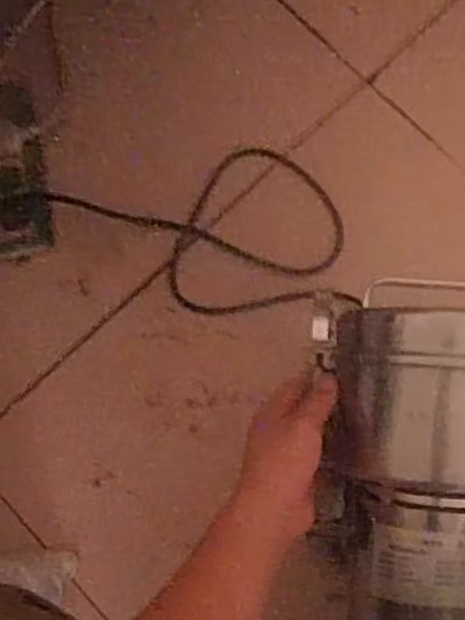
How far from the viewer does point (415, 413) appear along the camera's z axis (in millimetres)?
542

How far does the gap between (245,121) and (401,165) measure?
18.0 centimetres

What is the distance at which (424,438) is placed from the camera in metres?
0.539

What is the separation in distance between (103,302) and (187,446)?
0.611 feet

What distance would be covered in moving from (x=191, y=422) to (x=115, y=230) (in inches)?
8.98

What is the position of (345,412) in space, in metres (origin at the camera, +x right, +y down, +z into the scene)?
(0.085, 0.077, 0.563)

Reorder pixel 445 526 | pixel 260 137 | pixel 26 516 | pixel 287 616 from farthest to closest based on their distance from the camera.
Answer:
pixel 260 137 > pixel 26 516 > pixel 287 616 > pixel 445 526

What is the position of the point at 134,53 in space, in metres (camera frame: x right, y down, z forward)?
(-0.104, -0.277, 0.937)

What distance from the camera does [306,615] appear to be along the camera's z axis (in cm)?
71.6

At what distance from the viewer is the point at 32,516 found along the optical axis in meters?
0.793

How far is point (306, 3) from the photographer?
3.050 feet

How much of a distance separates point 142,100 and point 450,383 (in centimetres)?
53.5

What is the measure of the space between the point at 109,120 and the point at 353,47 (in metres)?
0.283

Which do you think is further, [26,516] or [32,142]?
[32,142]

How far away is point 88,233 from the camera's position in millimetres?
888

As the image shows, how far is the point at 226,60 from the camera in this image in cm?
92.3

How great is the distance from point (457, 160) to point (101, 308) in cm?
41.7

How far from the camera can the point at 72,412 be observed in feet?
2.765

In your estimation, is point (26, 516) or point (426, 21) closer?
point (26, 516)

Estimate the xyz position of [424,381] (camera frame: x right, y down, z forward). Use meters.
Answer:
(0.139, 0.052, 0.541)

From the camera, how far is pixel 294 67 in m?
0.909

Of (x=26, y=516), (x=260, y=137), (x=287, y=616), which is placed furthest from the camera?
(x=260, y=137)

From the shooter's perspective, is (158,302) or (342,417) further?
(158,302)
